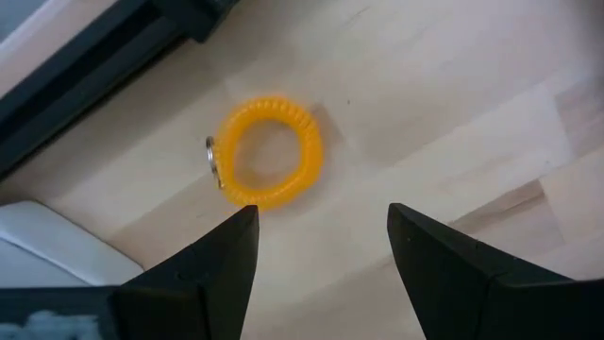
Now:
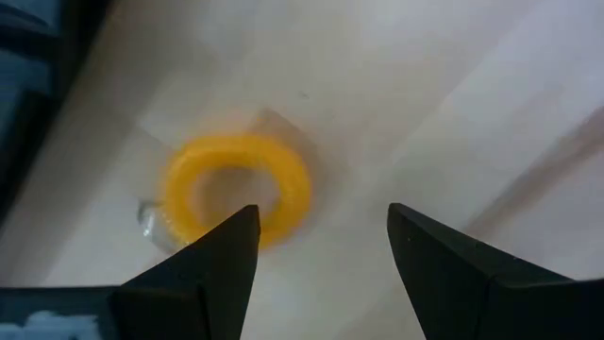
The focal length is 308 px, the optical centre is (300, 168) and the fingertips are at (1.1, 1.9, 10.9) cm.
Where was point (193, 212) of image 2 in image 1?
[235, 161]
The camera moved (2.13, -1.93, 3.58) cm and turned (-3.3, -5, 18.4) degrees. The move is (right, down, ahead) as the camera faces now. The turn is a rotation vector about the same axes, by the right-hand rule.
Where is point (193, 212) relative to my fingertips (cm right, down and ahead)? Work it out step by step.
Same point in image 1: (235, 161)
Lens distortion: small
With the camera's turn undone = (235, 161) rotated by (3.3, 5, -18.4) degrees = (260, 160)
Parallax in x = 260 - 193 = 67 px
Pixels from centre = 260 - 300 = -40 px
Depth = (focal length * move right - pixels from centre * move ahead) / parallax = (308 * 2.13 - (-40) * 3.58) / 67 = (656.04 - (-143.2)) / 67 = 799.24 / 67 = 11.9 cm
Right of the camera = (x - centre x) * depth / focal length = (193 - 300) * 11.9 / 308 = -4.1 cm
Down from the camera = (y - centre y) * depth / focal length = (212 - 168) * 11.9 / 308 = 1.7 cm
From the fingertips = (right, down, depth) - fingertips = (-4.1, 1.7, 11.9) - (1.1, 1.9, 10.9) = (-5.2, -0.2, 1.0) cm
Between the fingers? no
